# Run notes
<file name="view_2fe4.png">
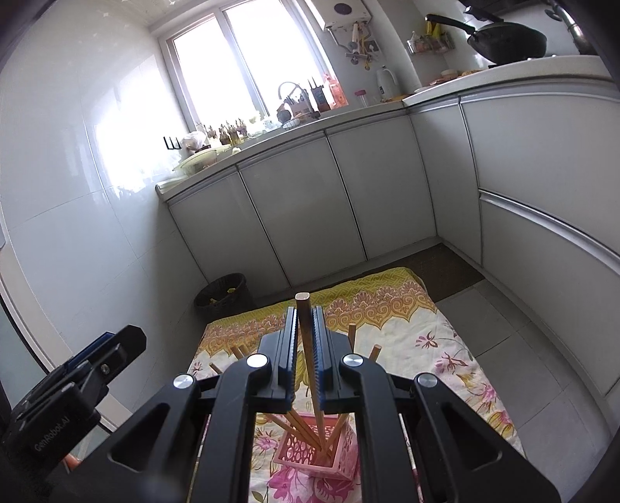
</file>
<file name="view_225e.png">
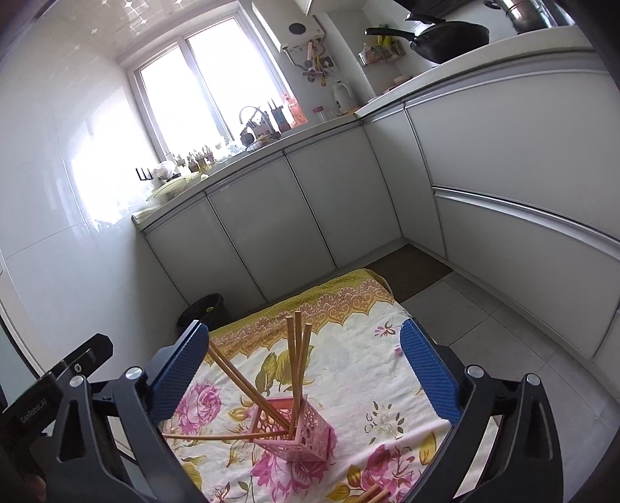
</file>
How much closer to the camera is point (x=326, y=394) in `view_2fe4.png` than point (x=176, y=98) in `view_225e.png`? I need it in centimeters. 129.1 centimeters
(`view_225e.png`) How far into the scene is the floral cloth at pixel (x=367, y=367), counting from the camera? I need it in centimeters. 38.5 centimeters
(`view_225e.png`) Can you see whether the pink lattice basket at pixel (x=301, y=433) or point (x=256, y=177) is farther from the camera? point (x=256, y=177)
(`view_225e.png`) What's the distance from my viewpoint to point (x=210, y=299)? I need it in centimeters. 110.7 centimeters
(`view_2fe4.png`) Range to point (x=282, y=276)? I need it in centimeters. 117.9 centimeters
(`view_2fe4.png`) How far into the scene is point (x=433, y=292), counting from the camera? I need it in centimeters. 90.4 centimeters
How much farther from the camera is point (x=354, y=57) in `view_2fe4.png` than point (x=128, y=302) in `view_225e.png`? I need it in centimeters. 41.1 centimeters
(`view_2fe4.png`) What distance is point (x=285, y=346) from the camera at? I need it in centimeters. 9.1 centimeters
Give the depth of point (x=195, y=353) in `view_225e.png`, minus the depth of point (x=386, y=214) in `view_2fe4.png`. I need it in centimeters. -97.8 centimeters
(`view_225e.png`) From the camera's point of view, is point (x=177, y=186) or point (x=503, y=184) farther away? point (x=177, y=186)
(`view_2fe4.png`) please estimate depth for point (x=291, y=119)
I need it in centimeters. 131.4 centimeters
